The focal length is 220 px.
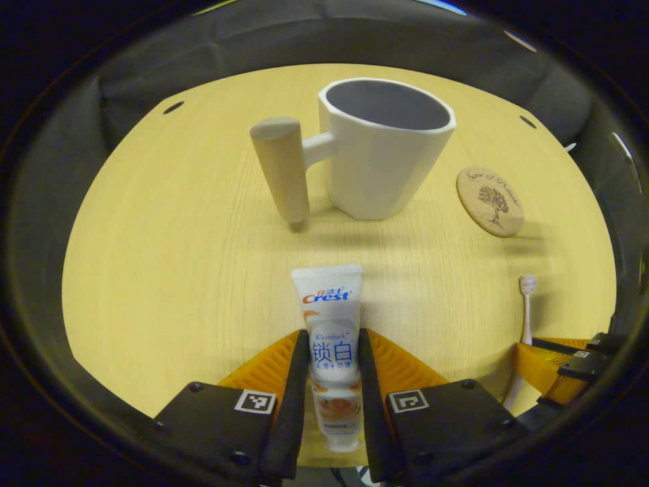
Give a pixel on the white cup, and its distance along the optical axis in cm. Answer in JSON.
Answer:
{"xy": [384, 152], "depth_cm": 10.5}

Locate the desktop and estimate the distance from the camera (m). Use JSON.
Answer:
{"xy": [172, 270], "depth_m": 0.182}

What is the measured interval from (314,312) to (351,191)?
9.9cm

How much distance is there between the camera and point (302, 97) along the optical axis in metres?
0.286

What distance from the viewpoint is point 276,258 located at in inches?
7.16

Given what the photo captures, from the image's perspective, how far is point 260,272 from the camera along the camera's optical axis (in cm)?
17.7

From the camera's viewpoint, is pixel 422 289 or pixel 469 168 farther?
pixel 469 168

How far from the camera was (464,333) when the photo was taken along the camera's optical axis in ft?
0.472

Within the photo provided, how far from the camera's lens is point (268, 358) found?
10.2 cm

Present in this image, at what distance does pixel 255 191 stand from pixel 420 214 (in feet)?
0.546

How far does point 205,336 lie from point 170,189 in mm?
211

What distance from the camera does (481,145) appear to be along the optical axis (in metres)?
0.228

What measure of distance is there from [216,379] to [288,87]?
20.07 inches

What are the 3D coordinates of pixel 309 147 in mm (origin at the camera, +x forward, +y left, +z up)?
(109, 9, 61)

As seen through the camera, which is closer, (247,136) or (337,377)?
(337,377)

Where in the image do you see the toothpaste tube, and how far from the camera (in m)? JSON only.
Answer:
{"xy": [330, 338], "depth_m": 0.116}

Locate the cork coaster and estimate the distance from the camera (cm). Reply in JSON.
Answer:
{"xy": [490, 201], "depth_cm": 18.5}

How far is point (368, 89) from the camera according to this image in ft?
0.411

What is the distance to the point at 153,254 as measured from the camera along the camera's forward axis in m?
0.190

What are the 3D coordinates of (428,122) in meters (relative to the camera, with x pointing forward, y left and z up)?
(0.123, -0.076, 0.103)

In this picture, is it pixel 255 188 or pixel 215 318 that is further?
pixel 255 188
